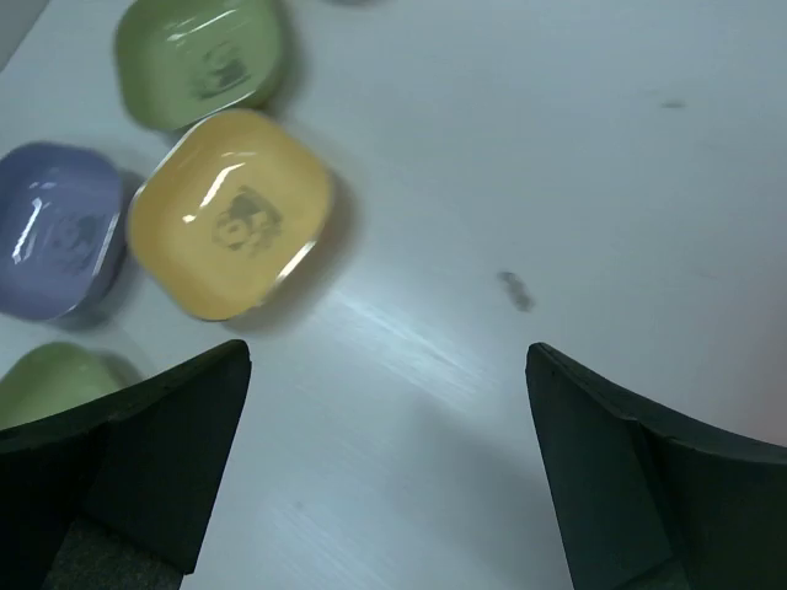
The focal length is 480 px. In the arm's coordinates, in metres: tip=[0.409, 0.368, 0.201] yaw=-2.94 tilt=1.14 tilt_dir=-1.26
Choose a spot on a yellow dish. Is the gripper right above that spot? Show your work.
Yellow dish: pixel (234, 208)
Spot straight below the gripper: (459, 386)
Offset right in the picture ≈ -0.173 m
Offset up in the picture ≈ 0.142 m
Picture right, in the arm's axes = (cos(yaw), sin(yaw)) = (cos(-2.94), sin(-2.94)) = (-0.980, -0.200)
Picture up, in the arm's axes = (-sin(yaw), cos(yaw)) = (0.200, -0.980)
Move = offset right × picture right + offset up × picture up = -0.173 × (-0.980, -0.200) + 0.142 × (0.200, -0.980) = (0.198, -0.105) m
Goal = tip + move = (0.409, 0.368) + (0.198, -0.105) = (0.607, 0.263) m
Length of the move = √(0.198² + (-0.105)²) = 0.224 m
Lined up (within 0.02 m)? 0.224 ≥ 0.02, so no
